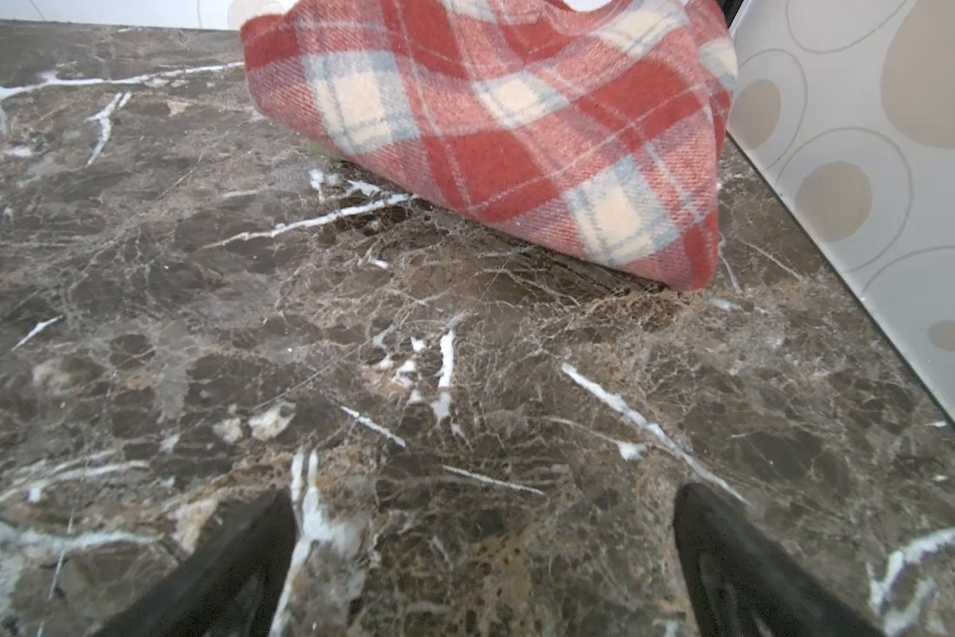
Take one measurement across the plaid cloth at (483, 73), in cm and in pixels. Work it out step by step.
True size ≈ 21.0 cm
Opposite edges: (288, 13), (721, 147)
Size in the image = sqrt((721 - 288)^2 + (147 - 13)^2) = 453 px
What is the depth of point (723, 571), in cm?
7.6
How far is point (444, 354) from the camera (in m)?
0.177
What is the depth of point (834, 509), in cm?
15.5
